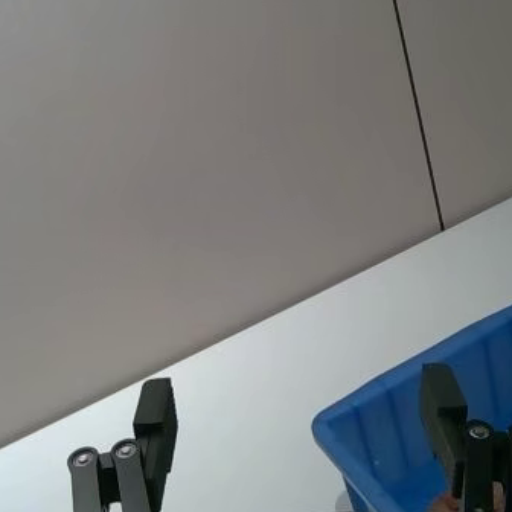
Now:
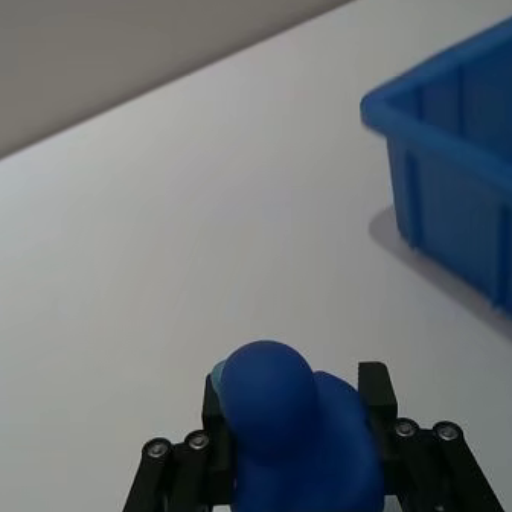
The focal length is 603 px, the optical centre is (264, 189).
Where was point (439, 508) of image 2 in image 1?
on the gripper
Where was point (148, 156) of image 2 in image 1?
[189, 418]
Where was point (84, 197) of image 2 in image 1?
hidden
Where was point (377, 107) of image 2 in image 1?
[321, 427]
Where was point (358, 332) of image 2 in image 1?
out of view
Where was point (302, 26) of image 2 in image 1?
[323, 294]
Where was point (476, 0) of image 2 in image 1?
[464, 275]
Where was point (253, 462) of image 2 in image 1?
out of view
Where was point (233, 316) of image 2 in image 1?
out of view
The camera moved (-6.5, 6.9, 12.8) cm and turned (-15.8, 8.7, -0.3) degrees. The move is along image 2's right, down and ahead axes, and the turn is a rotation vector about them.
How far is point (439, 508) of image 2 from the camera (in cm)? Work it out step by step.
Same point in image 1: it moves with the camera, so can't triangulate
Estimated depth ≈ 13.2 cm
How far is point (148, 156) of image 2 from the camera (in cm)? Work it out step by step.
Same point in image 1: (189, 418)
Lens distortion: small
Without the rotation = (189, 418) rotated by (15.8, -8.7, 0.3) degrees = (100, 245)
Parallax in y = 245 - 156 = 89 px
Pixels from centre = 245 - 189 = 56 px
Depth = (focal length × move down - pixels from centre × move ahead) / parallax = (603 × 6.9 - 56 × 12.8) / 89 = (4160.7 - 716.8) / 89 = 3443.9 / 89 = 38.7 cm
